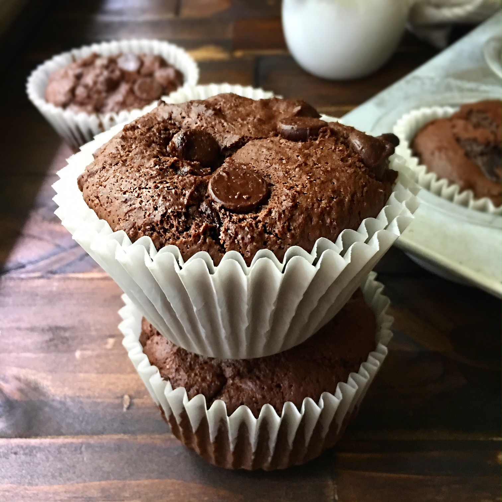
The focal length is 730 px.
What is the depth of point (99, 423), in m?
0.198
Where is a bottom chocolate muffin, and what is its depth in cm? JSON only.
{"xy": [265, 387], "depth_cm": 17.5}
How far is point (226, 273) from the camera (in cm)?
14.6
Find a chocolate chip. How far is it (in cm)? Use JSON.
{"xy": [237, 188], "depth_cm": 15.1}
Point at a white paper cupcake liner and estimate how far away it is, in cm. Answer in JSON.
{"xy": [234, 286], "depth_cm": 15.0}
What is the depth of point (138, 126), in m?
0.166
